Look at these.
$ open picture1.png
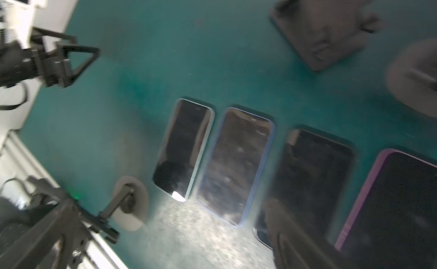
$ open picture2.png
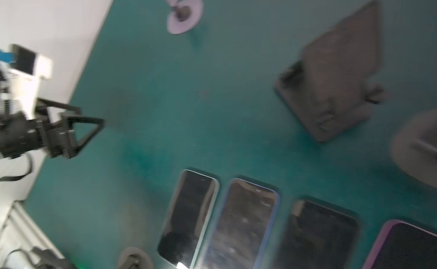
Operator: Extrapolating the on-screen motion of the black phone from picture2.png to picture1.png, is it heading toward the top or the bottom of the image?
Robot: the top
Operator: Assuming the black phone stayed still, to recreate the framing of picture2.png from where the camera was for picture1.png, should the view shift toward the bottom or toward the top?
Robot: toward the top
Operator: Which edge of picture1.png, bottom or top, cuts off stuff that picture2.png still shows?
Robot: top
